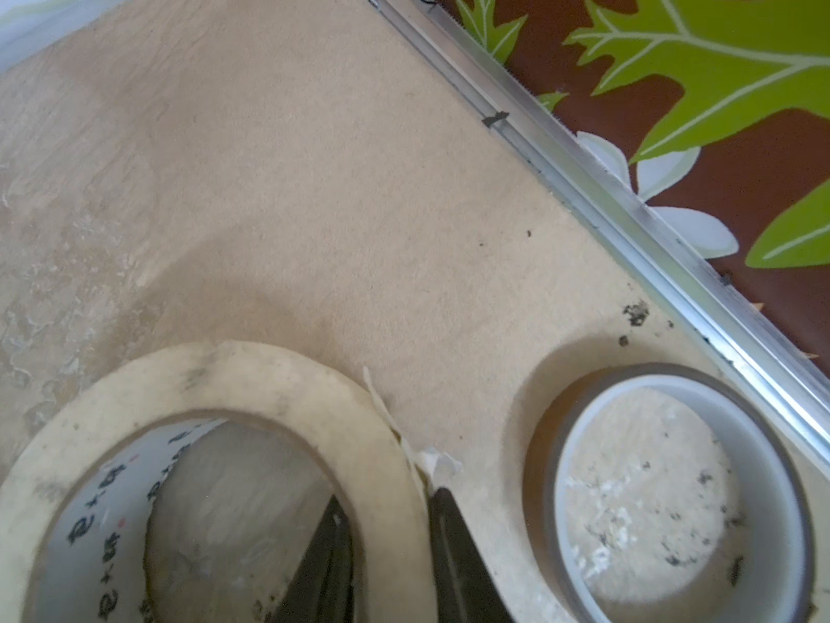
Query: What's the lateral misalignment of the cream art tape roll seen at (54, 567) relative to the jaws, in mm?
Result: 80 mm left, approximately.
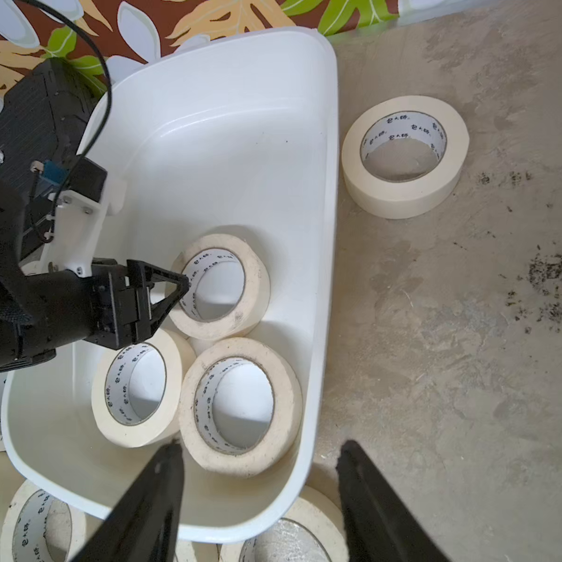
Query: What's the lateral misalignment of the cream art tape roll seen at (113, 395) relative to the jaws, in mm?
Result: 162 mm left, approximately.
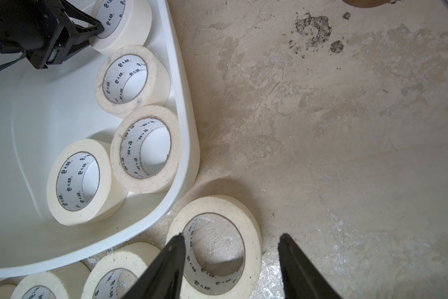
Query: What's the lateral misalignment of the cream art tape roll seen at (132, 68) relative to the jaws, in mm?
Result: 172 mm left, approximately.
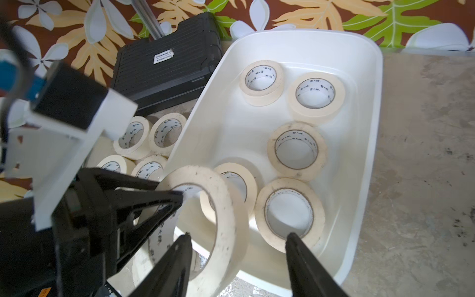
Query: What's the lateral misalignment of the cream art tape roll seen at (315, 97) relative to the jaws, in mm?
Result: 190 mm right, approximately.
